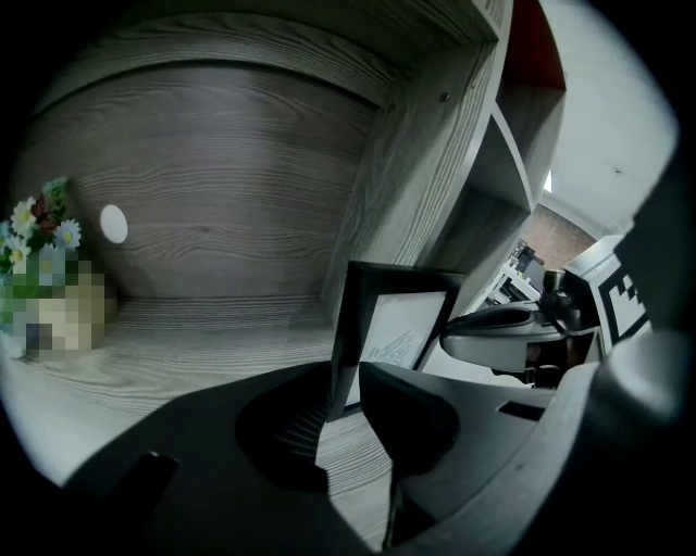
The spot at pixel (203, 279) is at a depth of 17.9 centimetres.
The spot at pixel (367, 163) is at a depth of 16.1 centimetres.
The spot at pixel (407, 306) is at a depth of 11.6 centimetres.
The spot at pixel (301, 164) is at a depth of 15.3 centimetres.
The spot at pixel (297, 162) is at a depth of 15.0 centimetres.
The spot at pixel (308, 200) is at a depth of 18.0 centimetres.
